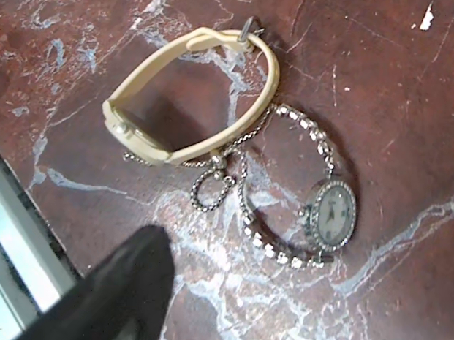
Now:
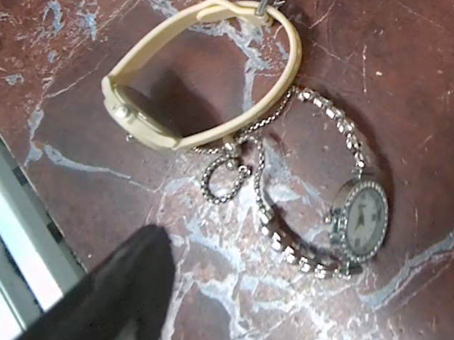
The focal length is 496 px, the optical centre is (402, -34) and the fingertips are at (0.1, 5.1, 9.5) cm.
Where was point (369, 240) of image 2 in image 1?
[339, 233]
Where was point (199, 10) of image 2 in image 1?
[188, 39]
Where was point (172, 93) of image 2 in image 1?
[164, 116]
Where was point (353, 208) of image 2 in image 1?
[324, 203]
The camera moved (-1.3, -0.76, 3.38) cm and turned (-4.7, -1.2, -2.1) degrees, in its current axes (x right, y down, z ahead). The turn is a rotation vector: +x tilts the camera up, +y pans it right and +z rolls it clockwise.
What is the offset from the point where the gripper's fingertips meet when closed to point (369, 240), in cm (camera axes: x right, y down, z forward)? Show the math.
Match in image 1: (339, 233)
Lens distortion: small
Without the rotation = (339, 233) rotated by (4.7, 1.2, 2.1) degrees = (343, 180)
Disparity in y = 180 - 240 = -60 px
Pixels from centre = 180 - (-34) = 214 px
Depth = (focal length * move down - pixels from centre * move ahead) / disparity = (496 * (-0.76) - 214 * 3.38) / (-60) = (-376.96 - 723.32) / (-60) = -1100.28 / (-60) = 18.3 cm
Right of the camera: about -1.2 cm
Down from the camera: about 9.4 cm
Offset = (right, down, depth) - fingertips = (-1.2, 9.4, 18.3) - (0.1, 5.1, 9.5) = (-1.3, 4.3, 8.8) cm
Between the fingers? no
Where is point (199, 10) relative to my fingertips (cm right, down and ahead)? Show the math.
Match in image 1: (188, 39)
Lens distortion: small, but non-square pixels can throw off triangulation
Estimated depth: about 21.0 cm
Right of the camera: about -8.6 cm
Down from the camera: about 1.7 cm
Offset = (right, down, depth) - fingertips = (-8.6, 1.7, 21.0) - (0.1, 5.1, 9.5) = (-8.7, -3.4, 11.5) cm
Between the fingers? no
